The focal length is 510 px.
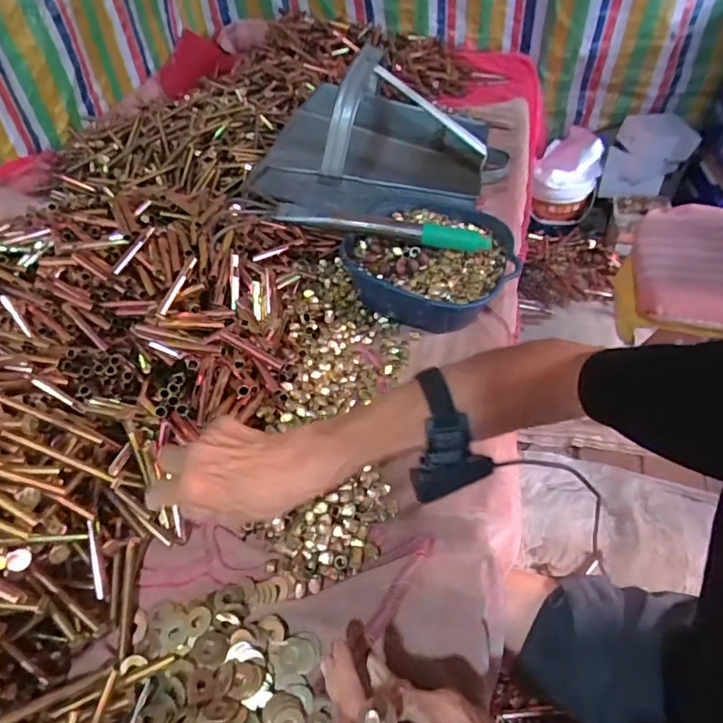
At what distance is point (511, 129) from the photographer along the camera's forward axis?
3.919 ft

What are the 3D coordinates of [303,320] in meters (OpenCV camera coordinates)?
(-0.075, -0.054, 0.661)

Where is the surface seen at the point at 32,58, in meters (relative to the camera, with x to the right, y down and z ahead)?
(-0.656, -0.604, 1.024)

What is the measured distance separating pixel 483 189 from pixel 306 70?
0.580 meters

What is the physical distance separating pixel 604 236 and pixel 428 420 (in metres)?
1.535

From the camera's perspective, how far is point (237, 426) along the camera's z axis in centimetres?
43.3

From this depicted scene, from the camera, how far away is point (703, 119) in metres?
1.574

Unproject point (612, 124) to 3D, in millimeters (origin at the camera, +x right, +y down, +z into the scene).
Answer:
(816, -772, 1655)

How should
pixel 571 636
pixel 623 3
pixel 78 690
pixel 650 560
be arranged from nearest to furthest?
pixel 78 690 < pixel 571 636 < pixel 650 560 < pixel 623 3

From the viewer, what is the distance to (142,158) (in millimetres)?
986

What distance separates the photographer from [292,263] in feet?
2.303

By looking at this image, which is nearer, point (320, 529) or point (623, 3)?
point (320, 529)

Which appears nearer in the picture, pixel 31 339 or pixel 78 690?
pixel 78 690

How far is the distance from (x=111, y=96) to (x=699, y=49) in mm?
1617

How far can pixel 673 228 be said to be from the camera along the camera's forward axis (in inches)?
44.66

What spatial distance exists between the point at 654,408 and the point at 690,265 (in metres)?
0.812

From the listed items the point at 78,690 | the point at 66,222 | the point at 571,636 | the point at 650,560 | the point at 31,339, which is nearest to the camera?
the point at 78,690

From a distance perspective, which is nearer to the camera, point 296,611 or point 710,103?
point 296,611

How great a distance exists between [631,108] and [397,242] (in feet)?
4.631

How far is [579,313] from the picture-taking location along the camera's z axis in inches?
54.94

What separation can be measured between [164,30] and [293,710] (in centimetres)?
161.0

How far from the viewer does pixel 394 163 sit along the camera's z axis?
1.029 meters

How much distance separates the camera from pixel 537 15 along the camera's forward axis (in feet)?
5.156
